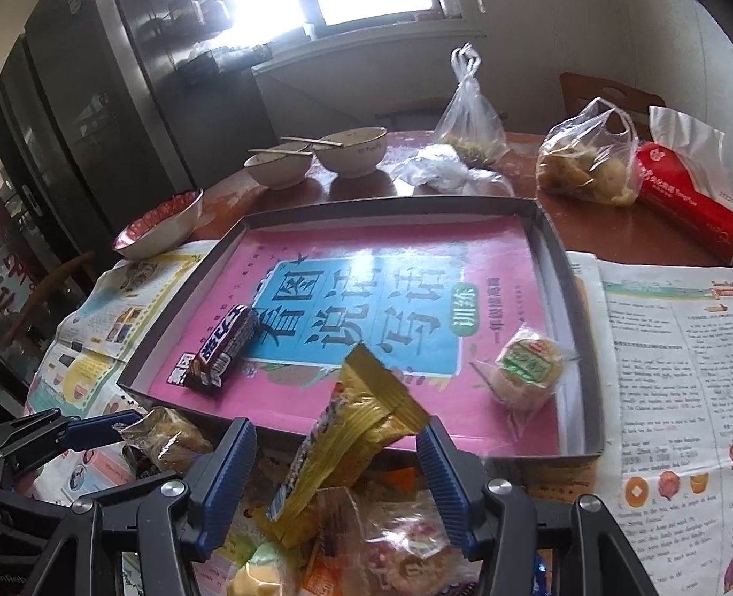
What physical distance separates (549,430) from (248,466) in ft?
0.470

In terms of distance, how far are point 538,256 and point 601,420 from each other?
154mm

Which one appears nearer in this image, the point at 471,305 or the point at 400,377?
the point at 400,377

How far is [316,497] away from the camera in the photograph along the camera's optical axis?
108 millimetres

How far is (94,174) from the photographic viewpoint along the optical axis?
811 mm

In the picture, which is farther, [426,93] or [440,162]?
[426,93]

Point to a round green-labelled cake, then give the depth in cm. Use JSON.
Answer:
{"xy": [527, 368], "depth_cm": 14.6}

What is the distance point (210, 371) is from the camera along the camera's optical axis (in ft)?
0.653

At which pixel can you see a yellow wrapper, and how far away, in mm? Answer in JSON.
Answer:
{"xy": [342, 440], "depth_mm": 108}

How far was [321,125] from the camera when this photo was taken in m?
1.242

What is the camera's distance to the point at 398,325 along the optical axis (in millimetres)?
219

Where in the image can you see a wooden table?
[626,231]

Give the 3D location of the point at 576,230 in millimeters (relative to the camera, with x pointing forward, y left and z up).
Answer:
(287, -218, 76)

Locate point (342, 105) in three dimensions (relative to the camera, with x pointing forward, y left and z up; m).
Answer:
(1.168, 0.077, 0.786)

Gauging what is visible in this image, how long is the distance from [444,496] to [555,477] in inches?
3.83

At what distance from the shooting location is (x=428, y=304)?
22.8 cm

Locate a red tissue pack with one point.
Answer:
(685,205)

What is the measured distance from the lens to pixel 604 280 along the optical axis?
0.226 meters

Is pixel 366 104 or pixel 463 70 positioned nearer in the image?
pixel 463 70

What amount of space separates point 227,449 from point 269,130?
1.422m

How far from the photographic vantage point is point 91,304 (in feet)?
1.274
